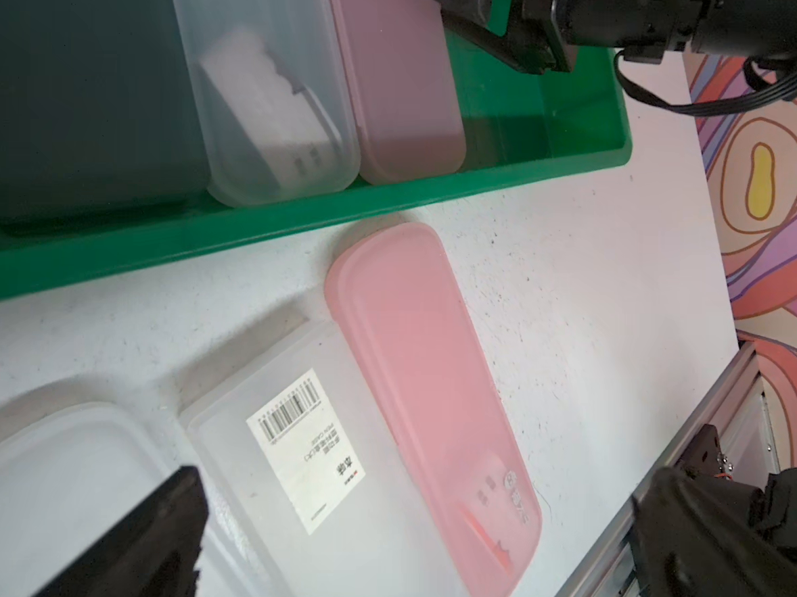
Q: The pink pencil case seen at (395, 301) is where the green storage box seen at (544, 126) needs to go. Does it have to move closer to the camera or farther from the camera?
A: closer
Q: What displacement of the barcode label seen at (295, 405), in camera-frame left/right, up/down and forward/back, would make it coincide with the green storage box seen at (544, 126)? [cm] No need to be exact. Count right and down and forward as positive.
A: [15, -15, 18]
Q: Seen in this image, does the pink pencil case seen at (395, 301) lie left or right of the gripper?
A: left
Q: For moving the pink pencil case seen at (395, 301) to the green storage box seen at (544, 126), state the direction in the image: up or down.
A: up
